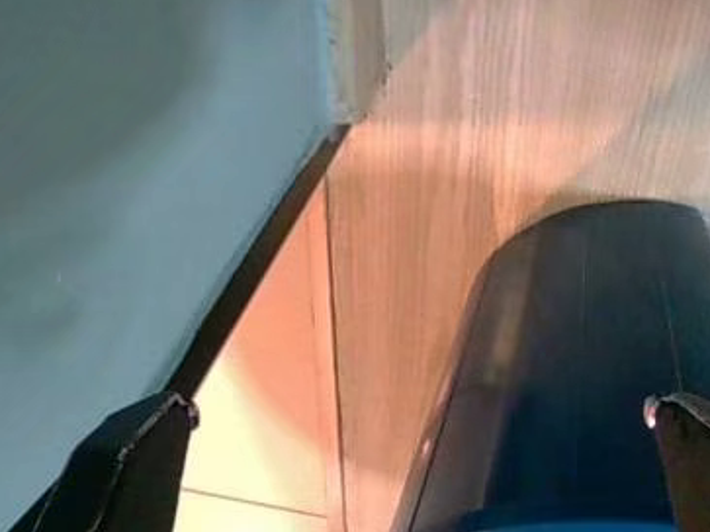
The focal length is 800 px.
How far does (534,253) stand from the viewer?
538mm

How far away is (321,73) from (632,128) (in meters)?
0.210

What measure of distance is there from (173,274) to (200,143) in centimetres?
6.2

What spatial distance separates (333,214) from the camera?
25.12 inches

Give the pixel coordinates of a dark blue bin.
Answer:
[613,401]

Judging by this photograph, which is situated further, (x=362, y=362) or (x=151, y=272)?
(x=362, y=362)

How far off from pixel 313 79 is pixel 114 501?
0.441 metres

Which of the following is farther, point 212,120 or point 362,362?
point 362,362

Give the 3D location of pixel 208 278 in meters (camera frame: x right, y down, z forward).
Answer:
(-0.070, 0.006, 0.378)

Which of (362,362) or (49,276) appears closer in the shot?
(49,276)

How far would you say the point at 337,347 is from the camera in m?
0.727

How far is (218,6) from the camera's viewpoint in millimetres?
359

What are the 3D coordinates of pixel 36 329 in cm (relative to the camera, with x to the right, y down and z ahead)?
(-9.8, 2.0, 24.6)

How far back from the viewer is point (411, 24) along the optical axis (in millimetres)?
534

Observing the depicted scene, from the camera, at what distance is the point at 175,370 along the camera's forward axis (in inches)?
13.53

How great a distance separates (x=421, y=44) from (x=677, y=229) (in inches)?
8.25

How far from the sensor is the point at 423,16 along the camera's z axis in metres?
0.529

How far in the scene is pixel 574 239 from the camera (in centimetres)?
52.9
